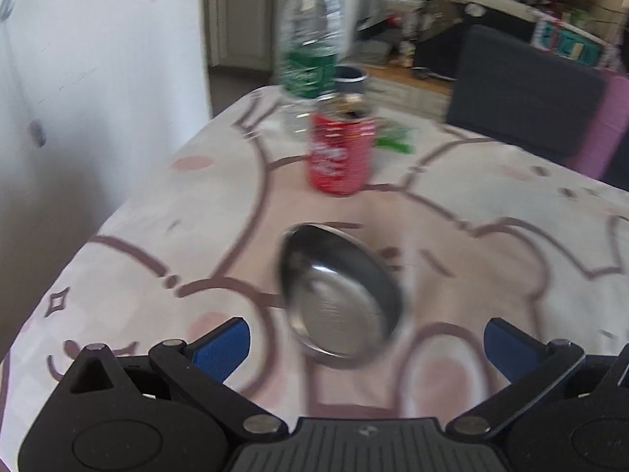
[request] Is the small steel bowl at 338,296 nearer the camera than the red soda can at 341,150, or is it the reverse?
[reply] The small steel bowl
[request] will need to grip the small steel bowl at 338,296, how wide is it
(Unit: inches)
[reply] ~3.7 in
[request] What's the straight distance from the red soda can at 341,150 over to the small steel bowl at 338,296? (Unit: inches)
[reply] ~5.5 in
